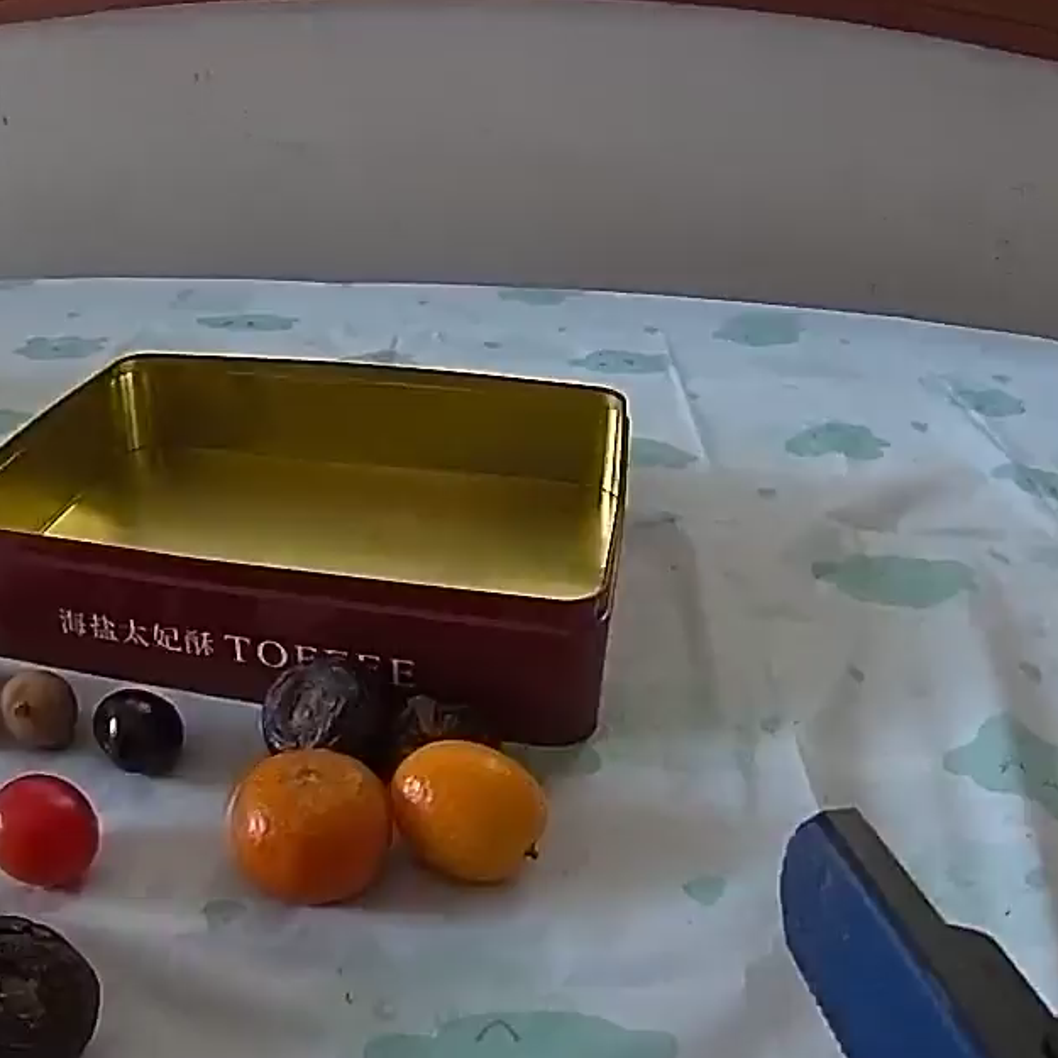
If this photo were converted to a disparity image with closer points shown lighter, which would be darker, the brown round fruit at (36, 698) or the wrinkled dark fruit at (17, 1011)?
Answer:
the brown round fruit
To grab the larger orange at (308, 813) from the side while staying clear of the brown round fruit at (36, 698), approach from its right or left side, camera's view?
Answer:
right
Using clock directions with 12 straight ahead, is the wrinkled dark fruit at (17, 1011) nearer 9 o'clock or 3 o'clock for someone behind the camera facing the same way?
Answer:
9 o'clock
If this photo were placed immediately to the right of another photo, would the larger orange at (308, 813) be closer to the join than to this photo's outer edge?
Answer:
yes
To lose sight of the brown round fruit at (36, 698) as quickly as possible by panning, which way should the camera go, right or left?
Answer:
right
In 'the brown round fruit at (36, 698) is ___ the camera than the wrinkled dark fruit at (17, 1011)', which phrase, closer to or farther from, would make the sentence right?
Answer:
farther from
